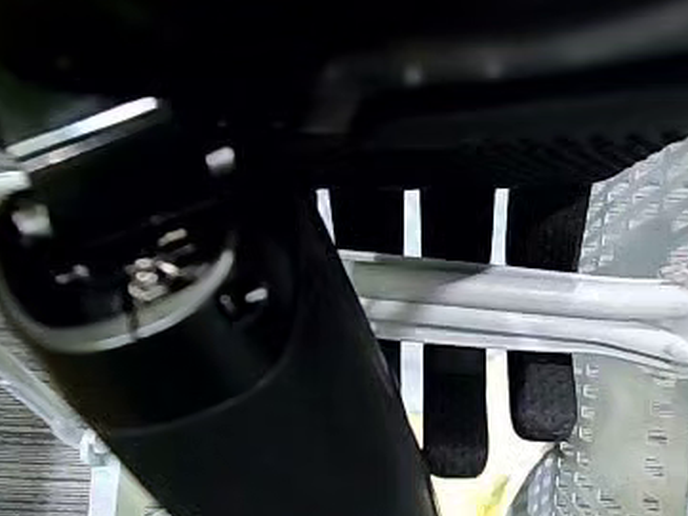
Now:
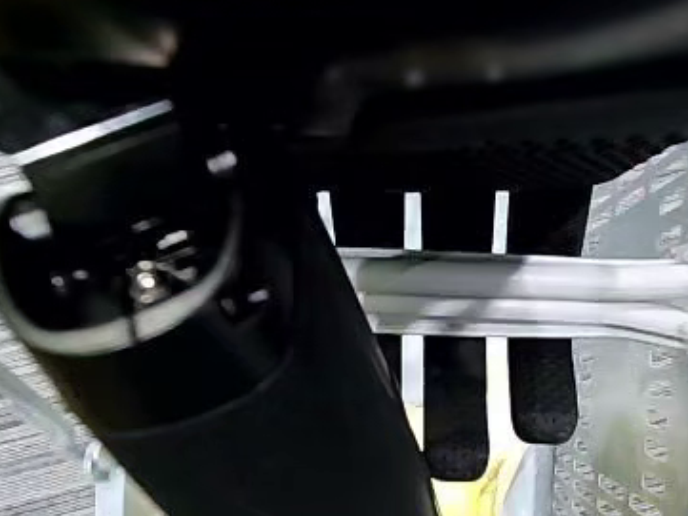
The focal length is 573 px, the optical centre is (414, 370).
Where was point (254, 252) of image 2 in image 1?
on the gripper
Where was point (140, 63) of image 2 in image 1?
on the gripper
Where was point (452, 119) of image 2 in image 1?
on the gripper
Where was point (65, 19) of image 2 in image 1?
on the gripper
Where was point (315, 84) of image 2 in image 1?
on the gripper
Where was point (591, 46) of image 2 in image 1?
on the gripper
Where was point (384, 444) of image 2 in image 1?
on the gripper
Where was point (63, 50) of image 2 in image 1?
on the gripper
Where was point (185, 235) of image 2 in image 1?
on the gripper
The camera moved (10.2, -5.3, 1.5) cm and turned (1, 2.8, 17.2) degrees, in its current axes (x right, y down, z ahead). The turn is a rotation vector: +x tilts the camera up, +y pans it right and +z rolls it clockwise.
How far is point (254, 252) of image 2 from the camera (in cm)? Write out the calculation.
In image 1: it moves with the camera, so can't triangulate
Depth by eye ~ 5.7 cm
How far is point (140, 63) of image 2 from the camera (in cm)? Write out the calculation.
In image 1: it moves with the camera, so can't triangulate
Depth by eye ~ 4.9 cm
